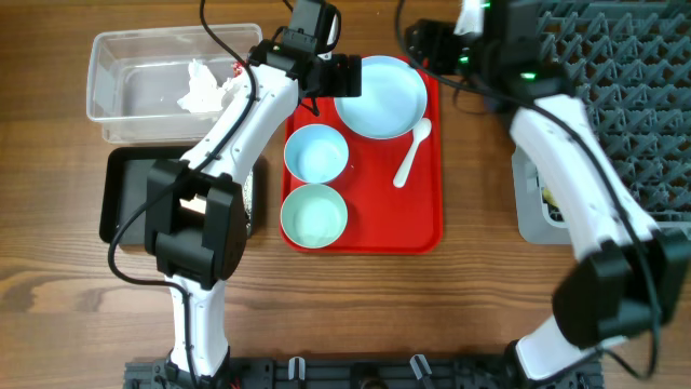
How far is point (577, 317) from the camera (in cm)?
46.7
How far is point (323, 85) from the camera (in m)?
0.755
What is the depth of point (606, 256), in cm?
42.2
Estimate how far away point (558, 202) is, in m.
0.506
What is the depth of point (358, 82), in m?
0.797
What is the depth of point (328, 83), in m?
0.772
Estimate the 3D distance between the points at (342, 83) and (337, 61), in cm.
3.6
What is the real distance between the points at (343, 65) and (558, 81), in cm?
34.5
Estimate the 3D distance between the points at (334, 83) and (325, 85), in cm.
2.6
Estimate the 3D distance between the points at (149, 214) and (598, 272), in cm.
42.7
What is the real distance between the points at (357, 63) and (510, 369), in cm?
51.7
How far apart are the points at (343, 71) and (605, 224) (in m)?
0.467
